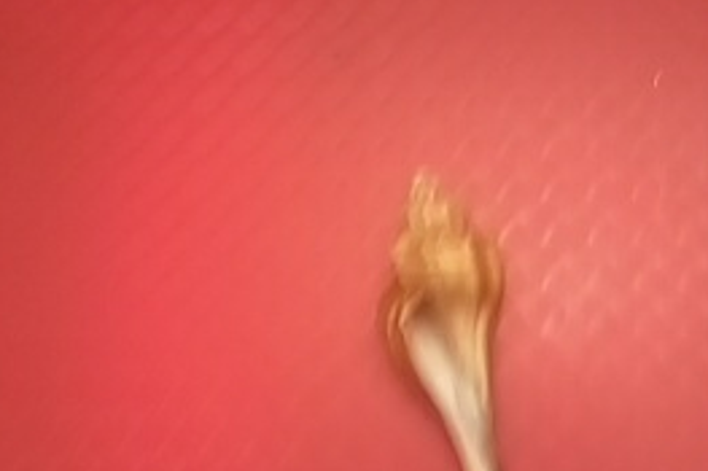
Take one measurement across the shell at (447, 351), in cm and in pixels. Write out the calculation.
True size ≈ 2.5 cm
Opposite edges: (397, 351), (491, 351)
Size in pixels = 491 − 397 = 94 px
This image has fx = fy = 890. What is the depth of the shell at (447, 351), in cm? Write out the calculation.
Distance = focal length × true size / size in pixels = 890 × 2.5 / 94 = 23.7 cm
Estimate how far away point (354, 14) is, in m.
0.251
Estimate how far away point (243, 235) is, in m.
0.247
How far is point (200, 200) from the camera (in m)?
0.249
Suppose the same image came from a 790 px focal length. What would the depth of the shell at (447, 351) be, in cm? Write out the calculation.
Distance = focal length × true size / size in pixels = 790 × 2.5 / 94 = 21.0 cm
